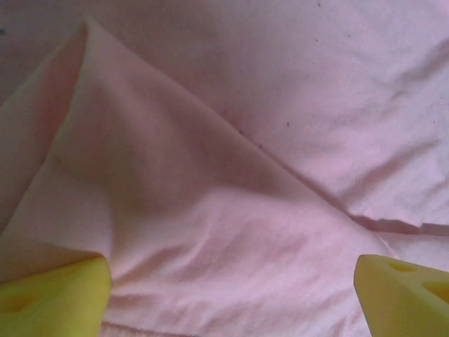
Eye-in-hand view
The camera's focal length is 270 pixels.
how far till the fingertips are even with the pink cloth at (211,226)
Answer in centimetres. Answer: about 2.4 cm
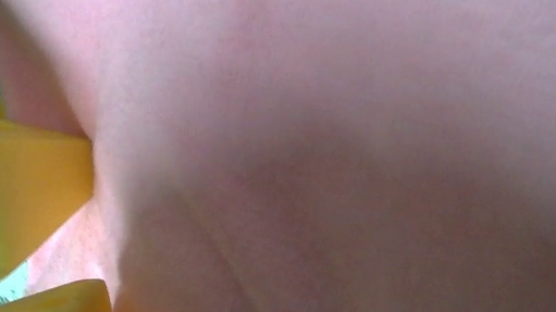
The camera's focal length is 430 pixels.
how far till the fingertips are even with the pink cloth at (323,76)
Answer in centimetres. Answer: about 2.0 cm
